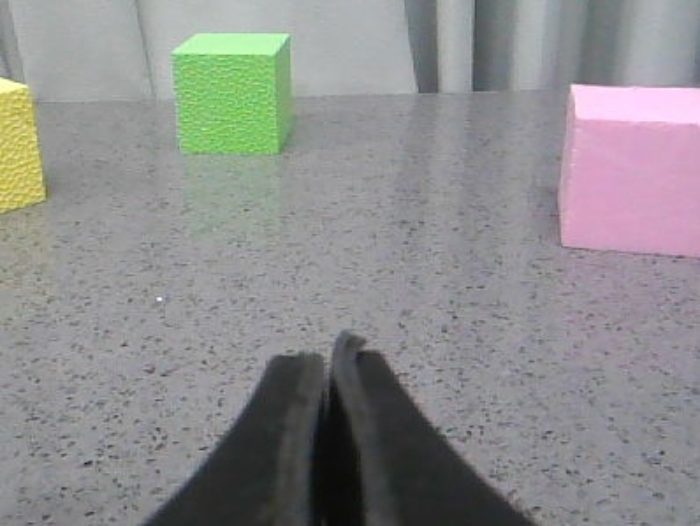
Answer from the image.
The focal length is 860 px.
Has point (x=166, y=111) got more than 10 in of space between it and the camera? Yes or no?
Yes
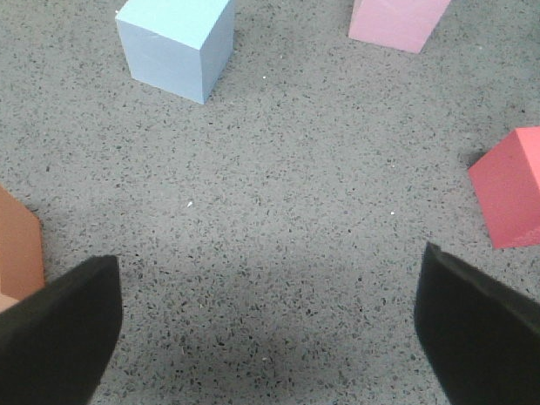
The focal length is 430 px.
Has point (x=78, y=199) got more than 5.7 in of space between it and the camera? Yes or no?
Yes
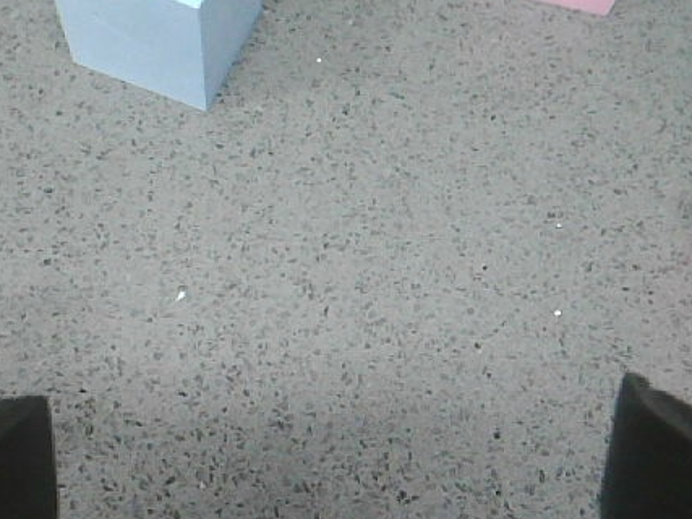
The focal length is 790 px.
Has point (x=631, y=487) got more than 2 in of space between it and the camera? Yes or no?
Yes
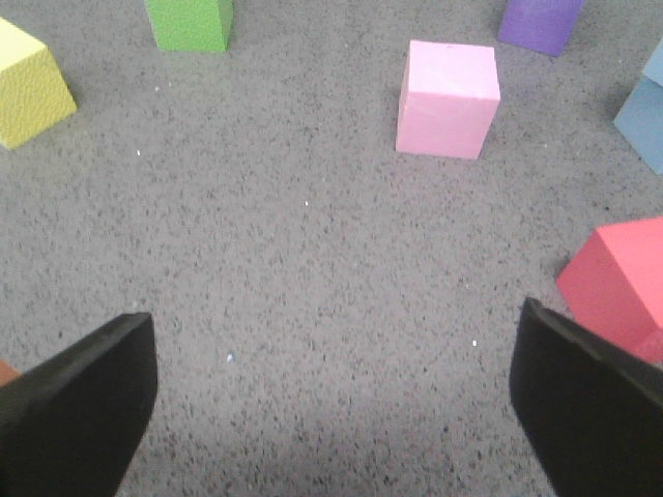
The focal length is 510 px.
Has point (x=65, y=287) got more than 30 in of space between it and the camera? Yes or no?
No
